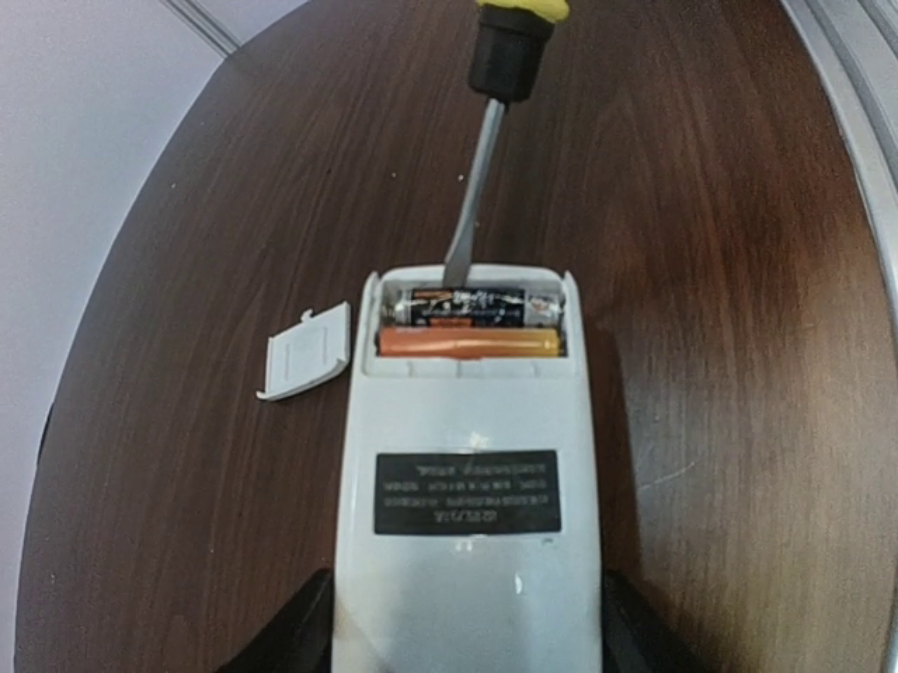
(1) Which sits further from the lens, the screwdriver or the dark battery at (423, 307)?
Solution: The dark battery
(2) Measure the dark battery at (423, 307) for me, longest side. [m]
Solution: Approximately 0.044 metres
